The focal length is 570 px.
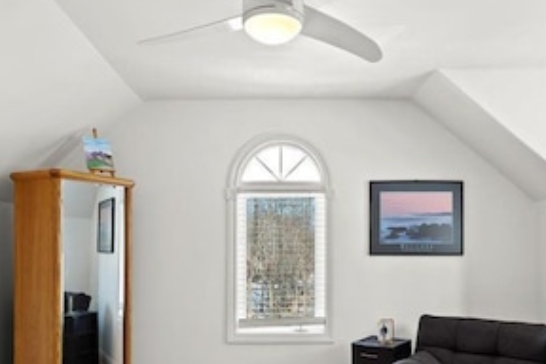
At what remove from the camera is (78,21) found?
10.6 feet

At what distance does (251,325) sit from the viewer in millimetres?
4600

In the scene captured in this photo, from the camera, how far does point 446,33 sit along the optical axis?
11.2 feet

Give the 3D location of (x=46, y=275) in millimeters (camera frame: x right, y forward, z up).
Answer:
(-1507, 3781, -636)

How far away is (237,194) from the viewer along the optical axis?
185 inches

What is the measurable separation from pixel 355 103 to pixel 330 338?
193 centimetres

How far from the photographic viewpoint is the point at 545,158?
393cm

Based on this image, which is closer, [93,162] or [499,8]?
[499,8]

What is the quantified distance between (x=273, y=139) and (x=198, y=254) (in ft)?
3.71

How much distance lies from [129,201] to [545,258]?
3232 millimetres

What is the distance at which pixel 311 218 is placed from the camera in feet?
15.5

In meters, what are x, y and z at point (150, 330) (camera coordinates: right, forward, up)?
(-0.99, 4.54, -1.22)

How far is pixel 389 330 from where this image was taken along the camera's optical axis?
4.29m

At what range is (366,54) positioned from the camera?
2.67 metres

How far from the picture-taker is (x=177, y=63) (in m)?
3.92

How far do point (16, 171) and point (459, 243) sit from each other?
342cm

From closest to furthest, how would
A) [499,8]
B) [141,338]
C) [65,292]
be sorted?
[499,8] < [65,292] < [141,338]

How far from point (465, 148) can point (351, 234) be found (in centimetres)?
116

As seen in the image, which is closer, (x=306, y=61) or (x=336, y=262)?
(x=306, y=61)

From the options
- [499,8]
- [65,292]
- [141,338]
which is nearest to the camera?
[499,8]

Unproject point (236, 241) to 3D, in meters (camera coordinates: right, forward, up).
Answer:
(-0.30, 4.65, -0.50)

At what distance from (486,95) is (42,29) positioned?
9.22 ft

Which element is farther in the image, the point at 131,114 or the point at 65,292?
the point at 131,114
